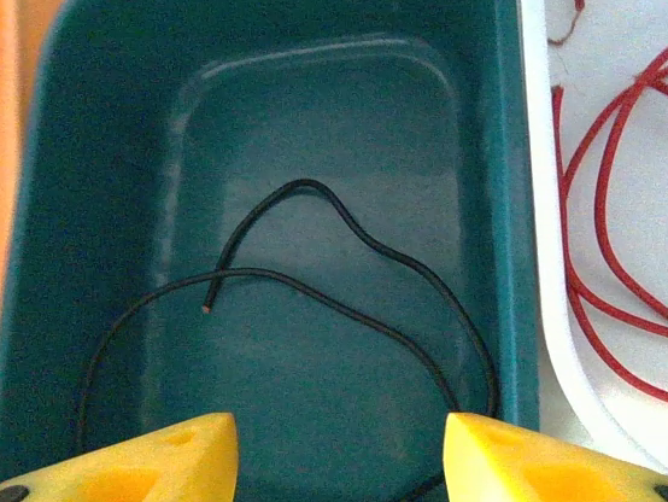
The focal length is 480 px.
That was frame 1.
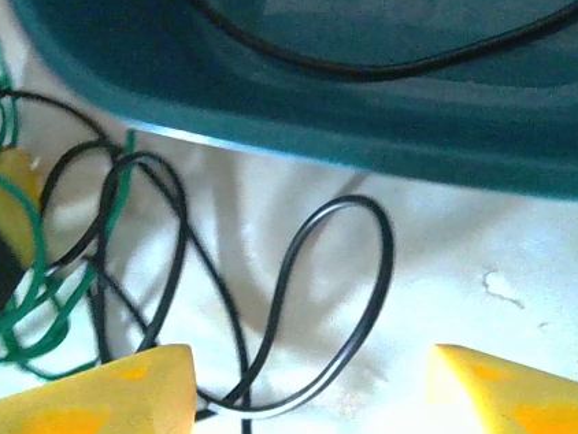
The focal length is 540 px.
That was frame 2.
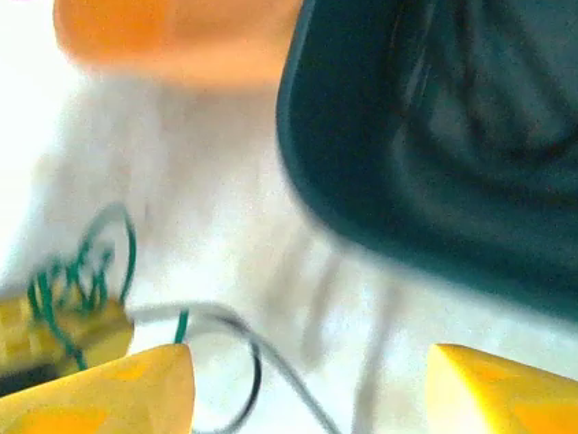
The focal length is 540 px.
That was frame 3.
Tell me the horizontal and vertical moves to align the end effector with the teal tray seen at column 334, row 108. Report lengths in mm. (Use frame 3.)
10 to the right and 8 up
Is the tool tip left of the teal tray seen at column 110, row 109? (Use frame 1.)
no
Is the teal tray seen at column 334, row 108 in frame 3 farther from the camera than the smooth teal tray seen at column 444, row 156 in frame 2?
yes
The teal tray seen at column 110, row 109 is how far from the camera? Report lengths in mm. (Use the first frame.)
192
